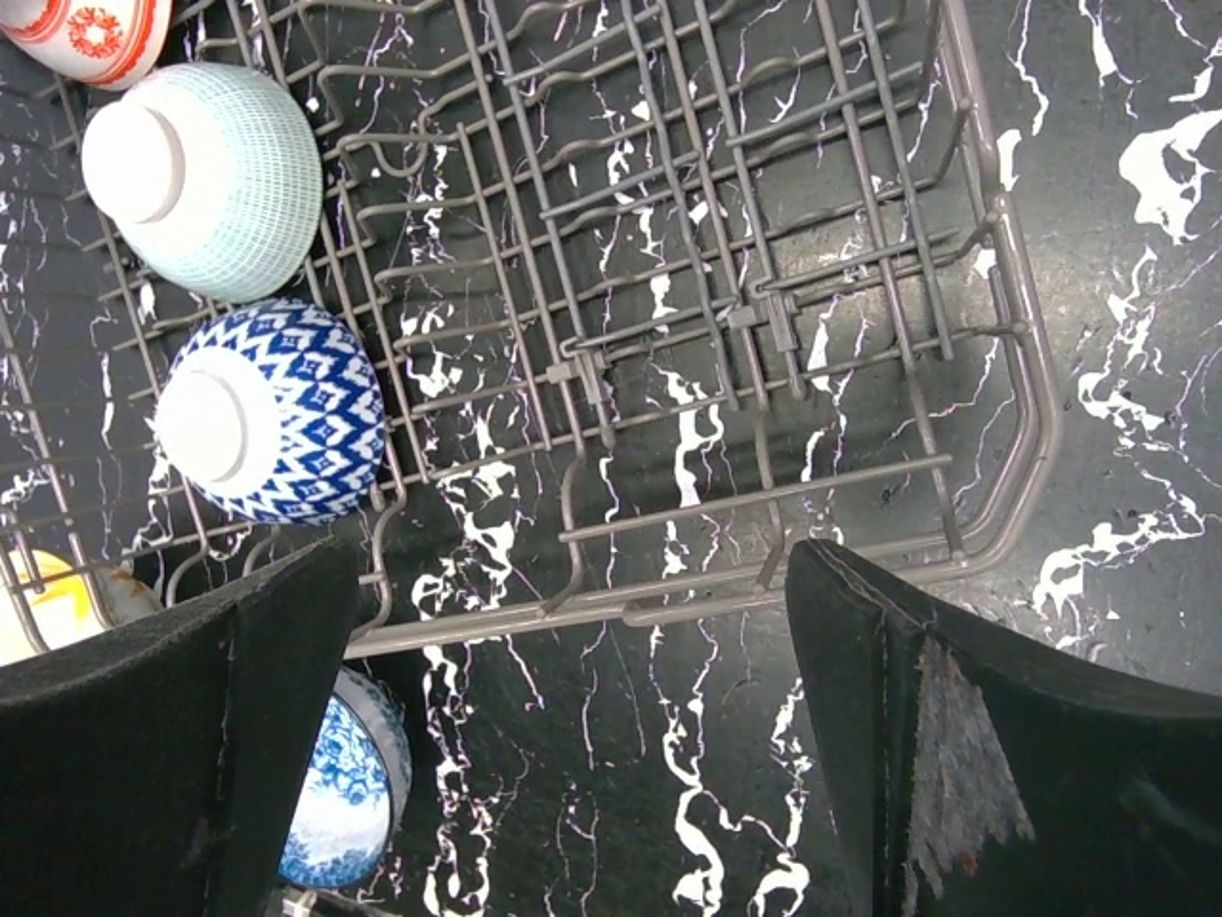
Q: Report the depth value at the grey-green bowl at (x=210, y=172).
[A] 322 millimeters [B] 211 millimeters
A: A
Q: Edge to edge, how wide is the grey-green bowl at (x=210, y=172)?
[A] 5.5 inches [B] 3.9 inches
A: B
